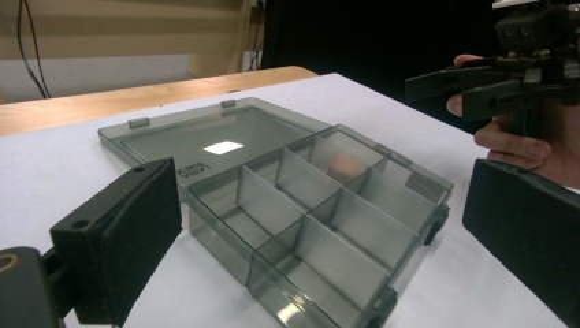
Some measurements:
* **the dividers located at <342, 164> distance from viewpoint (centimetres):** 29
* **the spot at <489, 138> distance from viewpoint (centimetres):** 29
